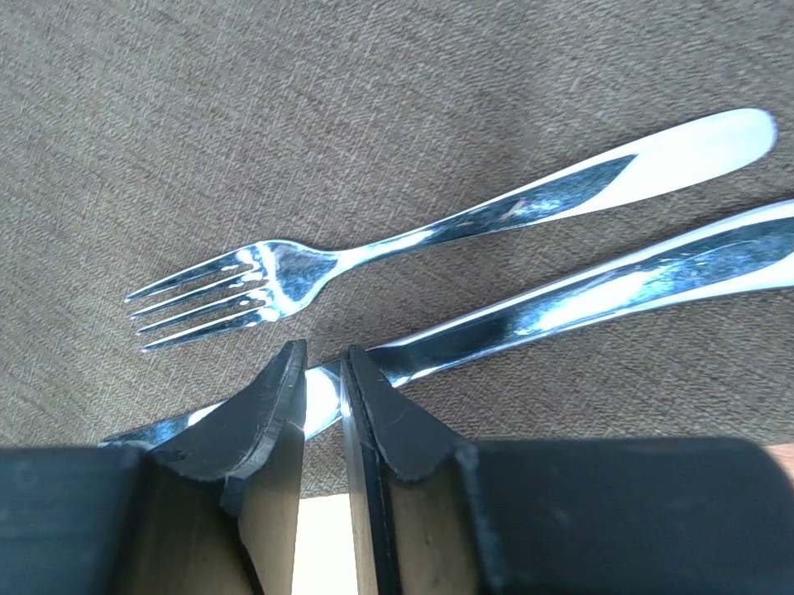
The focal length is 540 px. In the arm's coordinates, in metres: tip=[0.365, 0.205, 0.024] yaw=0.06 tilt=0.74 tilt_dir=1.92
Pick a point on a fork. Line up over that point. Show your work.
Fork: pixel (303, 267)
Where the gripper would land: (331, 351)
Offset right in the picture ≈ -0.008 m
Offset up in the picture ≈ 0.024 m
Picture right, in the arm's axes = (cos(yaw), sin(yaw)) = (cos(0.06), sin(0.06)) = (0.998, 0.060)
Picture up, in the arm's axes = (-sin(yaw), cos(yaw)) = (-0.060, 0.998)
Move = offset right * picture right + offset up * picture up = -0.008 * (0.998, 0.060) + 0.024 * (-0.060, 0.998) = (-0.009, 0.023) m
New position = tip + move = (0.365, 0.205) + (-0.009, 0.023) = (0.356, 0.228) m
Distance to move = sqrt((-0.009)^2 + 0.023^2) = 0.025 m
Lined up to begin with (within 0.02 m)? 0.025 >= 0.02, so no
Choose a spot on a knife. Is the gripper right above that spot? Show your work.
Knife: pixel (576, 297)
Where the gripper would land: (331, 351)
Offset right in the picture ≈ 0.064 m
Offset up in the picture ≈ 0.018 m
Picture right, in the arm's axes = (cos(yaw), sin(yaw)) = (cos(0.06), sin(0.06)) = (0.998, 0.060)
Picture up, in the arm's axes = (-sin(yaw), cos(yaw)) = (-0.060, 0.998)
Move = offset right * picture right + offset up * picture up = 0.064 * (0.998, 0.060) + 0.018 * (-0.060, 0.998) = (0.063, 0.022) m
New position = tip + move = (0.365, 0.205) + (0.063, 0.022) = (0.428, 0.227) m
Distance to move = sqrt(0.063^2 + 0.022^2) = 0.067 m
Lined up (within 0.02 m)? 0.067 >= 0.02, so no
